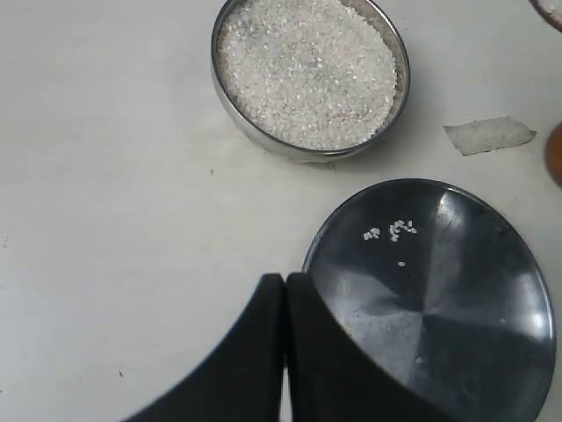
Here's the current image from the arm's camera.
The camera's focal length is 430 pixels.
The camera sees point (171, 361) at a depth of 10.9 in.
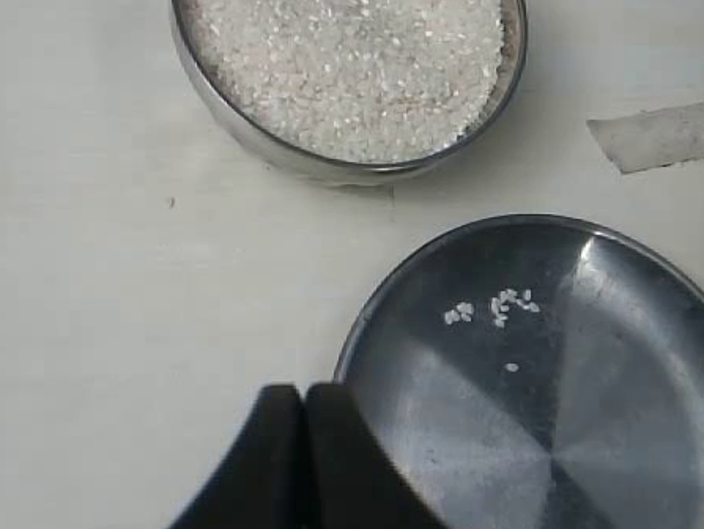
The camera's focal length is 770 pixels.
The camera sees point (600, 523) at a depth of 13.1 in.
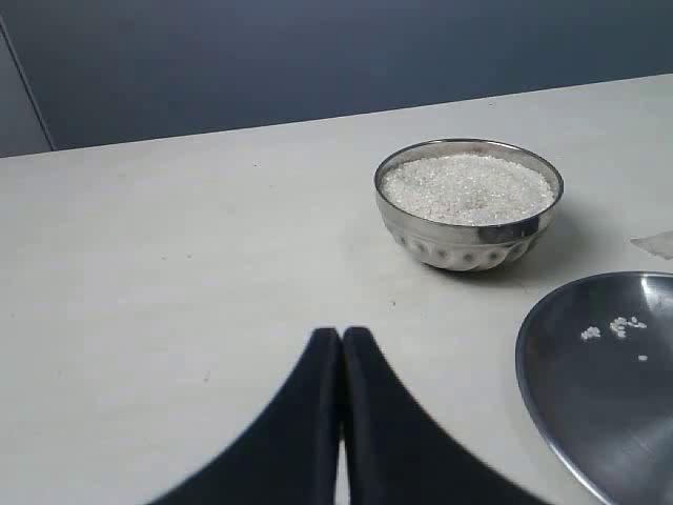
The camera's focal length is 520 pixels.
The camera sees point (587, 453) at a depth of 10.6 in.
